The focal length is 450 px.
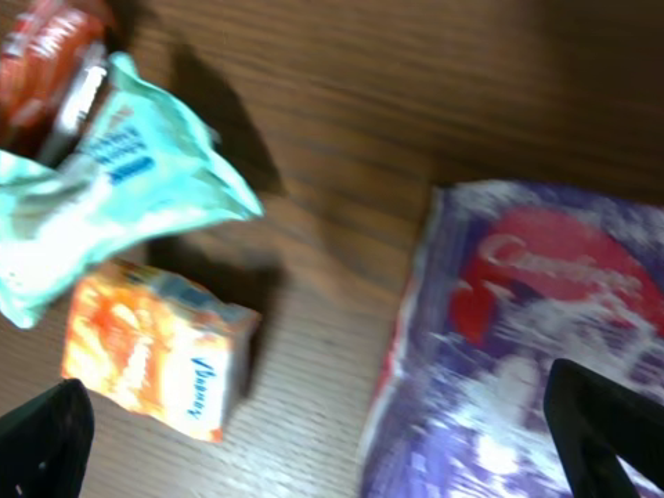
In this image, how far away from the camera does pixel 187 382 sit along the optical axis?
0.519 feet

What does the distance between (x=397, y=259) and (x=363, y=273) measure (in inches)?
0.61

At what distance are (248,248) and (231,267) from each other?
0.01m

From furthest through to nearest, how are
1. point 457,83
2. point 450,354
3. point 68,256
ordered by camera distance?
point 457,83 > point 68,256 > point 450,354

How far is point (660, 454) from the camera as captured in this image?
0.07m

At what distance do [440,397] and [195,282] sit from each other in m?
0.12

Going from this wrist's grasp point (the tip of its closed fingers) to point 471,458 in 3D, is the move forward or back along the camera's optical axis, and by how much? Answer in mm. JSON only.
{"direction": "forward", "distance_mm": 31}

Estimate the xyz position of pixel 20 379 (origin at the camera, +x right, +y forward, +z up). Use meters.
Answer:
(-0.151, 0.208, -0.063)

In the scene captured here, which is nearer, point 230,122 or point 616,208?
point 616,208

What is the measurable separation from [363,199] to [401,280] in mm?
37

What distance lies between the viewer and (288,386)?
19.4 cm

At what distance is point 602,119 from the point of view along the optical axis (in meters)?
0.18

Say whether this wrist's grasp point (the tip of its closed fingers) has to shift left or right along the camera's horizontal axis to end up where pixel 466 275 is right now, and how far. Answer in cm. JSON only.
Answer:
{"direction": "right", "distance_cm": 4.4}

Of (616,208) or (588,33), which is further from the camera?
(588,33)

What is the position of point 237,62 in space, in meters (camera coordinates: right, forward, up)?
(-0.043, 0.199, 0.084)

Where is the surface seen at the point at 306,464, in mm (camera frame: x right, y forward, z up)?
(-11, 192, -92)

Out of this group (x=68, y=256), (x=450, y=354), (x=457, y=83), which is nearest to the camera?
(x=450, y=354)

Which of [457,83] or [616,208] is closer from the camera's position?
[616,208]

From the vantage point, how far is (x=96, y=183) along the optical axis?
0.16 meters

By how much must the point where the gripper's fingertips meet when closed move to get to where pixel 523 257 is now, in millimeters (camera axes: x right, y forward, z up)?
(59, 34, 32)

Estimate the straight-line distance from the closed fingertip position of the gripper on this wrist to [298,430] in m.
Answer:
0.11

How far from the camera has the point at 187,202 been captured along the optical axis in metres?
0.17

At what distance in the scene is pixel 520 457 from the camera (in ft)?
0.41

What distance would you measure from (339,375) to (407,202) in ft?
0.26

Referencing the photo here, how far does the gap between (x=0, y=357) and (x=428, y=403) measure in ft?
0.67

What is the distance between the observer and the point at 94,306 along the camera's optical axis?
16.2 centimetres

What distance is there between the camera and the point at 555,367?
0.10 meters
